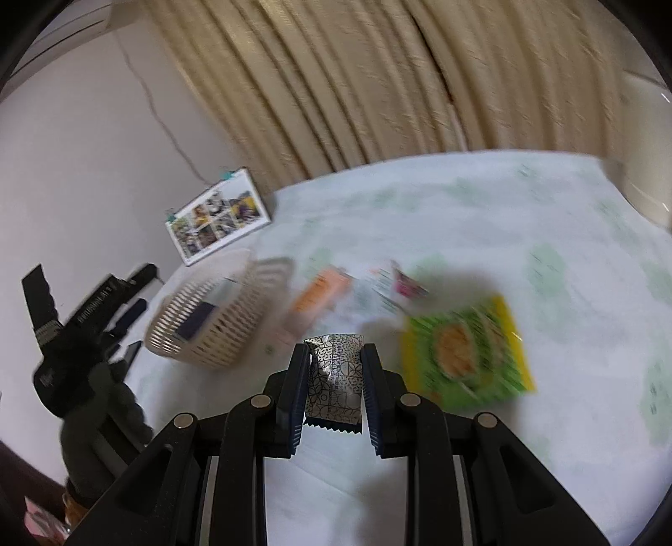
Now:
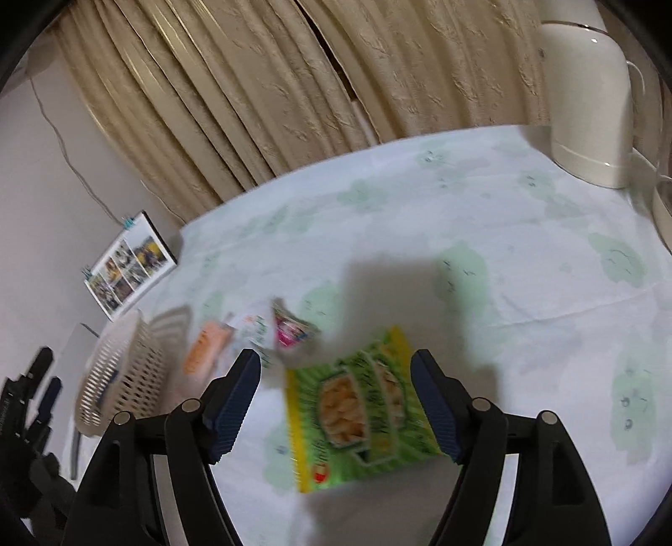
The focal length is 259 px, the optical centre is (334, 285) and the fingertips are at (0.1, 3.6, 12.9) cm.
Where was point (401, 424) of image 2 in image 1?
[504, 366]
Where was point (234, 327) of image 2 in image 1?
[352, 276]
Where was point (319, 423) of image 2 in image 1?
[433, 359]
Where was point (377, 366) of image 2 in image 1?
[487, 321]
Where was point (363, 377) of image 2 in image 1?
[475, 327]
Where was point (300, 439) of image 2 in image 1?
[413, 371]
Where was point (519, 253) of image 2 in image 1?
[590, 262]
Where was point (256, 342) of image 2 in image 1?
[379, 291]
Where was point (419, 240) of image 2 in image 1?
[515, 236]
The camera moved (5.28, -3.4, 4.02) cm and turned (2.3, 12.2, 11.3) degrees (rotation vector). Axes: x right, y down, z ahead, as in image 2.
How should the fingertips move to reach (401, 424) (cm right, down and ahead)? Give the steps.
In image 1: (504, 366)
Lens distortion: too large to triangulate
Estimated depth ≈ 11.9 cm
Right of the camera ≈ 3.5 cm
Down from the camera ≈ 7.3 cm
From the fingertips = (right, down, depth) - fingertips = (3.5, 7.3, 11.9) - (0.1, 3.6, 12.9) = (3.4, 3.7, -1.0) cm
Is that point where the fingertips would close? no
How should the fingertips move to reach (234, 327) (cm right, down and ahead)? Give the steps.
In image 1: (352, 276)
Lens distortion: too large to triangulate
Estimated depth ≈ 21.4 cm
Right of the camera ≈ -8.8 cm
Down from the camera ≈ 3.7 cm
From the fingertips = (right, down, depth) - fingertips = (-8.8, 3.7, 21.4) - (0.1, 3.6, 12.9) = (-8.9, 0.1, 8.5) cm
Is that point where the fingertips would close? no
